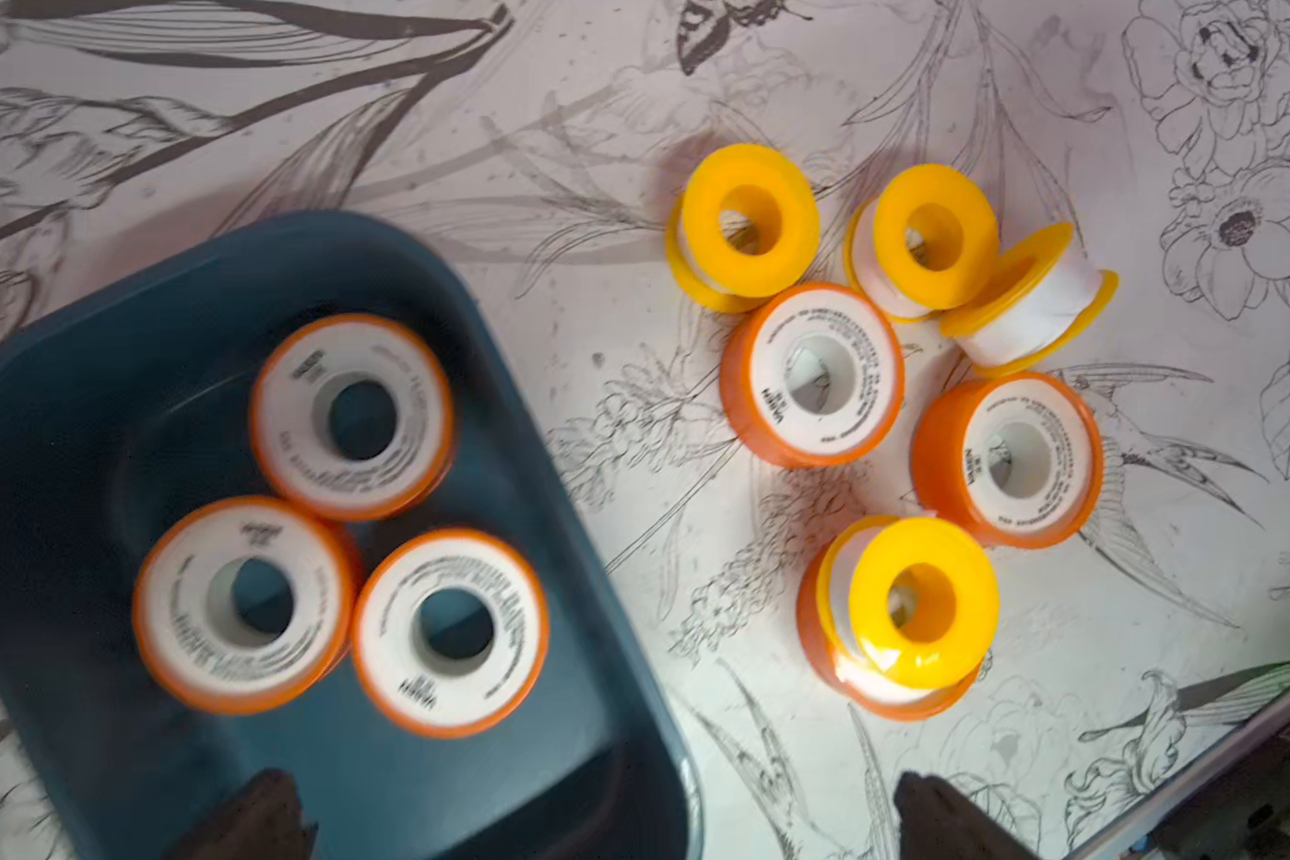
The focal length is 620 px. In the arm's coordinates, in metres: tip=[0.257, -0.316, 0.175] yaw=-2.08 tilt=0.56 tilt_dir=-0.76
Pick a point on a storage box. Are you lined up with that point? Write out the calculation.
Storage box: pixel (33, 489)
Spot straight below the gripper: (546, 633)
Offset right in the image ≈ -0.165 m
Offset up in the image ≈ 0.049 m
Image right, in the arm's axes = (cos(yaw), sin(yaw)) = (cos(-2.08), sin(-2.08)) = (-0.487, -0.873)
Image up, in the arm's axes = (-sin(yaw), cos(yaw)) = (0.873, -0.487)
Move = offset right × image right + offset up × image up = -0.165 × (-0.487, -0.873) + 0.049 × (0.873, -0.487) = (0.123, 0.120) m
New position = tip + move = (0.257, -0.316) + (0.123, 0.120) = (0.380, -0.196) m
Length of the move = √(0.123² + 0.120²) = 0.172 m
Lined up (within 0.02 m)? 0.172 ≥ 0.02, so no
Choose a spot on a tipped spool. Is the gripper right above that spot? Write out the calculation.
Tipped spool: pixel (1032, 299)
Spot straight below the gripper: (546, 633)
Offset right in the image ≈ 0.181 m
Offset up in the image ≈ 0.116 m
Image right, in the arm's axes = (cos(yaw), sin(yaw)) = (cos(-2.08), sin(-2.08)) = (-0.487, -0.873)
Image up, in the arm's axes = (-sin(yaw), cos(yaw)) = (0.873, -0.487)
Move = offset right × image right + offset up × image up = 0.181 × (-0.487, -0.873) + 0.116 × (0.873, -0.487) = (0.013, -0.215) m
New position = tip + move = (0.257, -0.316) + (0.013, -0.215) = (0.270, -0.531) m
Length of the move = √(0.013² + (-0.215)²) = 0.215 m
Lined up (within 0.02 m)? 0.215 ≥ 0.02, so no
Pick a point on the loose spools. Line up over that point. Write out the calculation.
Loose spools: pixel (810, 376)
Spot straight below the gripper: (546, 633)
Offset right in the image ≈ 0.116 m
Offset up in the image ≈ 0.097 m
Image right, in the arm's axes = (cos(yaw), sin(yaw)) = (cos(-2.08), sin(-2.08)) = (-0.487, -0.873)
Image up, in the arm's axes = (-sin(yaw), cos(yaw)) = (0.873, -0.487)
Move = offset right × image right + offset up × image up = 0.116 × (-0.487, -0.873) + 0.097 × (0.873, -0.487) = (0.028, -0.149) m
New position = tip + move = (0.257, -0.316) + (0.028, -0.149) = (0.285, -0.465) m
Length of the move = √(0.028² + (-0.149)²) = 0.152 m
Already lined up (within 0.02 m)? 0.152 ≥ 0.02, so no
